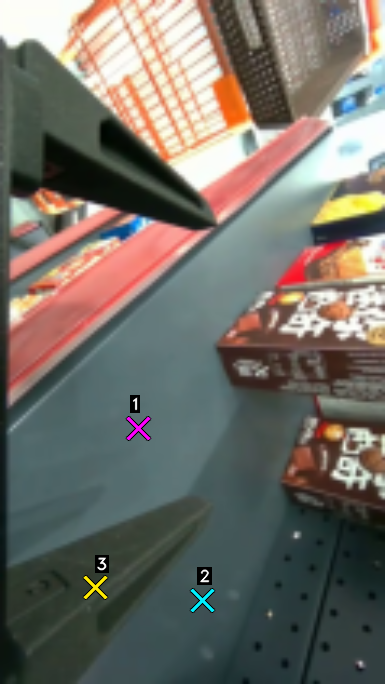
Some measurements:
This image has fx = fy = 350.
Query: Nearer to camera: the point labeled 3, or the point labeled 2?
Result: The point labeled 3 is nearer.
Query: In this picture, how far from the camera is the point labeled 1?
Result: The camera is 225 millimeters from the point labeled 1.
